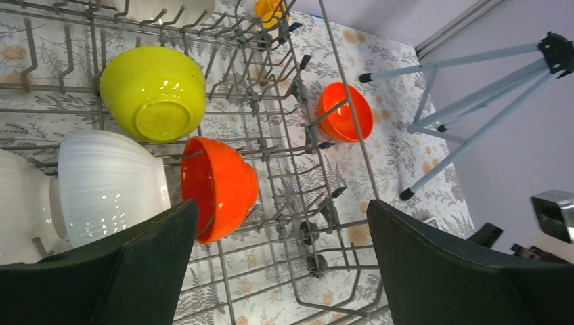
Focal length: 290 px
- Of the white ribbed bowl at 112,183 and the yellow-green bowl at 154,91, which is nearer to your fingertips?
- The white ribbed bowl
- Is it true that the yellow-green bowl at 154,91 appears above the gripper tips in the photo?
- Yes
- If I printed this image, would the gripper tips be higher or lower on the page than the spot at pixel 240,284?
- Higher
